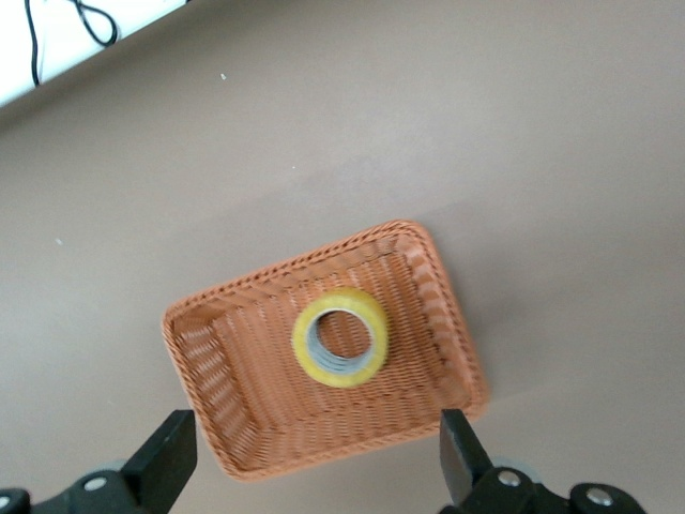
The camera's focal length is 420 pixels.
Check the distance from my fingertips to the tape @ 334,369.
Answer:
Distance is 34.1 cm.
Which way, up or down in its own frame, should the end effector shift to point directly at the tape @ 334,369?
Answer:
The gripper should go down.
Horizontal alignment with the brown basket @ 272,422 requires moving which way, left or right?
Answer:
Left.
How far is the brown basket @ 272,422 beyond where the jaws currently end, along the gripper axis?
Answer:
Something like 38.4 cm.
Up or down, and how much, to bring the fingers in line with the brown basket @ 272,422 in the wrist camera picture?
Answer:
You need 19.1 cm down.
